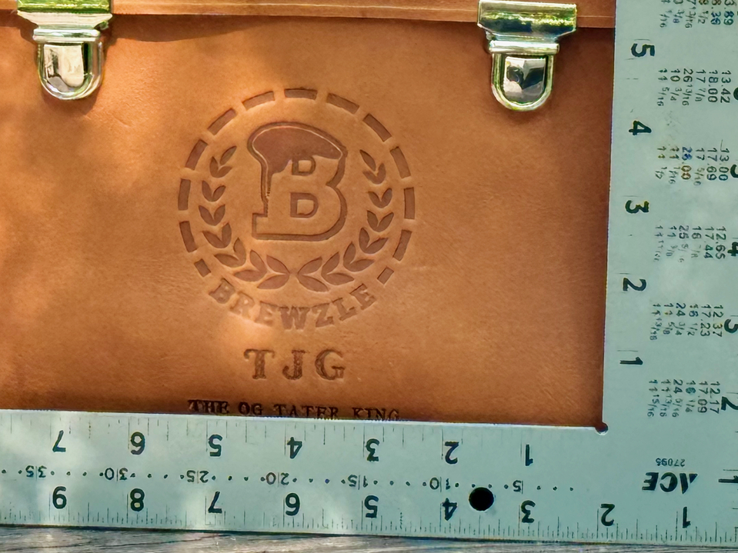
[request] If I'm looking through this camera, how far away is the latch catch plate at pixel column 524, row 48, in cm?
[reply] 74.4 cm
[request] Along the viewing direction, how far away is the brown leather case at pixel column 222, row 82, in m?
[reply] 0.760 m
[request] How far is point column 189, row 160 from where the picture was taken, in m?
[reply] 0.764 m
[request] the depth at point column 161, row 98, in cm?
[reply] 76.3 cm
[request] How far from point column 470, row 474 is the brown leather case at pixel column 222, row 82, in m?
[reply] 0.150 m
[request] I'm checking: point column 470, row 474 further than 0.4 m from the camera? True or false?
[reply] True
